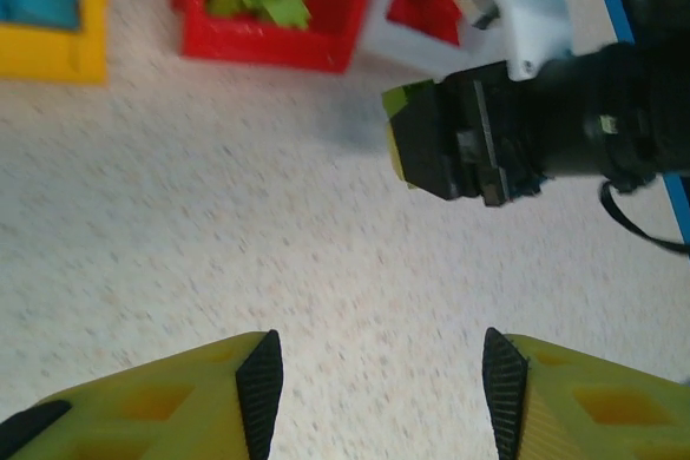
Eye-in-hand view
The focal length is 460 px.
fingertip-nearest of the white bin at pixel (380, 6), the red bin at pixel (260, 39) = The red bin.
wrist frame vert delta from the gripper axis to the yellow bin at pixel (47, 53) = Up: 3 centimetres.
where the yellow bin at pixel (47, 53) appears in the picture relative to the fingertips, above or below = Above.
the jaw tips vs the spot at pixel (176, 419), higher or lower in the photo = Higher.
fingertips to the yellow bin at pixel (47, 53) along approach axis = 18 centimetres.
